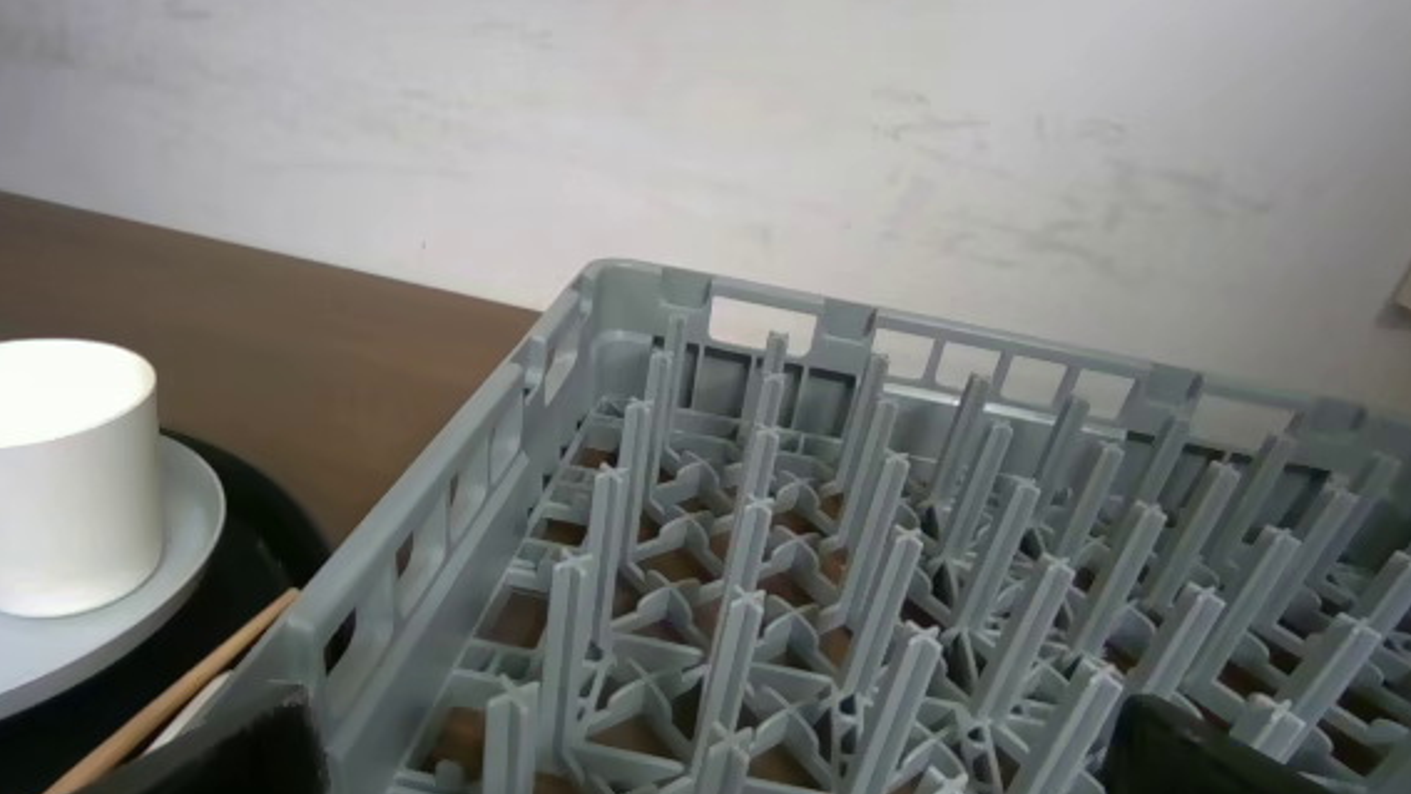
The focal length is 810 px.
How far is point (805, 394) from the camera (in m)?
0.488
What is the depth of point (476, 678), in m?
0.294
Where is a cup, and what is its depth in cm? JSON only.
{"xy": [33, 409], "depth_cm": 30.0}
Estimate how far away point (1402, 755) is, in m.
0.312
